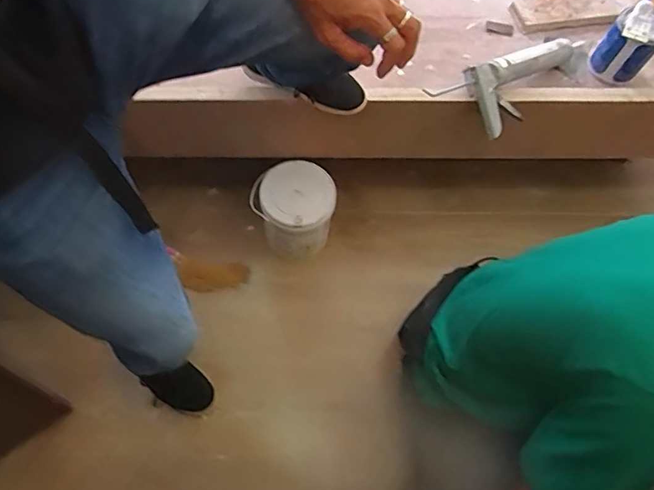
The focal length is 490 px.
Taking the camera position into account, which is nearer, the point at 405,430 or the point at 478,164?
the point at 405,430

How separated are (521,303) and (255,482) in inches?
25.71

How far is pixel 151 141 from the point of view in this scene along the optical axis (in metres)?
1.00

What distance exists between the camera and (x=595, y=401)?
0.63 m

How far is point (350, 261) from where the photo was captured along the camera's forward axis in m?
1.30

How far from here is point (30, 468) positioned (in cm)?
103.2

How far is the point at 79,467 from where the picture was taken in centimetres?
103.4

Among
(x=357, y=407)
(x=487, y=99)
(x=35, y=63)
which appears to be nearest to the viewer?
(x=35, y=63)

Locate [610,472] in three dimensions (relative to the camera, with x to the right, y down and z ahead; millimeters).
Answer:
(330, 266, 615)

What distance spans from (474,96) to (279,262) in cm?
61.2

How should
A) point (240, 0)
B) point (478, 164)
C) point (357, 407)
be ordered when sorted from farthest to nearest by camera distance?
point (478, 164) > point (357, 407) > point (240, 0)

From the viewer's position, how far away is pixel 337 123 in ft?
3.25

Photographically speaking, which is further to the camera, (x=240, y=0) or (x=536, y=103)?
(x=536, y=103)

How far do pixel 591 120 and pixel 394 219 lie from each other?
517mm

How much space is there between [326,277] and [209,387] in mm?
393

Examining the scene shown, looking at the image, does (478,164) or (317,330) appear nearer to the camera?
(317,330)

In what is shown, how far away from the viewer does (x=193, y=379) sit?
1.08 meters

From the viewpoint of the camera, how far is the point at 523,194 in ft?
4.53

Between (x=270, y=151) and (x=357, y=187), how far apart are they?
41.4 cm

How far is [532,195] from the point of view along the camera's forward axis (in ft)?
4.52

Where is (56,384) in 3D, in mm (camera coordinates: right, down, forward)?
(-612, 315, 1077)

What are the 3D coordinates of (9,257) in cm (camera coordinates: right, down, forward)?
(-31.6, 1.2, 46.6)

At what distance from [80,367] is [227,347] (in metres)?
0.34
